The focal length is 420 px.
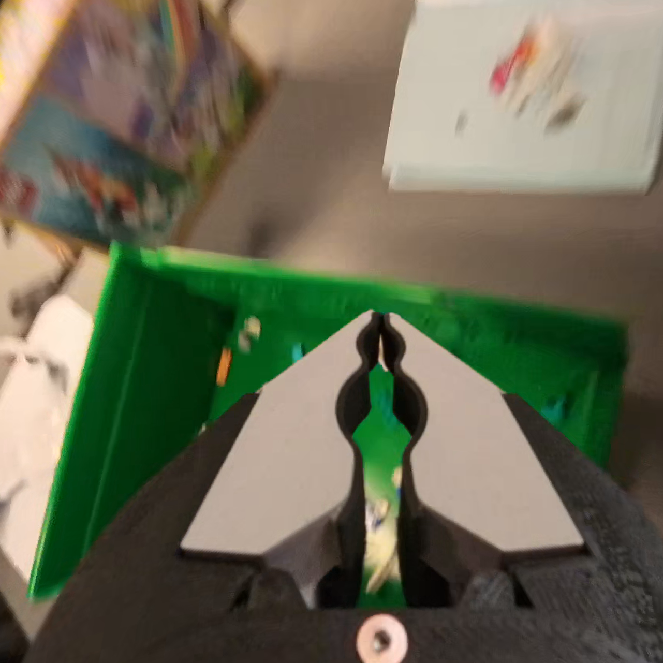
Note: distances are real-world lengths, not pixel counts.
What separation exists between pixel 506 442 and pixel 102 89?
322 mm

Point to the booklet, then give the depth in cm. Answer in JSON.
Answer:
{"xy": [535, 77], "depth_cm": 26.5}

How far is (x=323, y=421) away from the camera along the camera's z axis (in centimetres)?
8.8

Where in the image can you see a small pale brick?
(380, 352)

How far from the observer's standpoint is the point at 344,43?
0.355 metres

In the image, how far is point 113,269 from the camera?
0.275m

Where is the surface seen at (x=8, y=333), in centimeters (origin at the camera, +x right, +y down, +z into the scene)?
(-32.2, 0.8, 47.8)

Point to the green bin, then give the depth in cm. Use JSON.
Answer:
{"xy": [132, 399], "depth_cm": 29.6}

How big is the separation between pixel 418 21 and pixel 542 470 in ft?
1.152

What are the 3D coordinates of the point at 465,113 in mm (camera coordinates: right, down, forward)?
(94, -146, 284)

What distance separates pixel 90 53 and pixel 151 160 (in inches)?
2.72

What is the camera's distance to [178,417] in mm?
329

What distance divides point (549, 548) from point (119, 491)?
305mm

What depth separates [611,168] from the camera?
247mm

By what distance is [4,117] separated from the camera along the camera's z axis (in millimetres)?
269

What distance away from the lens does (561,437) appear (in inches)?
3.05

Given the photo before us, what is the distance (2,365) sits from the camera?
0.475 metres
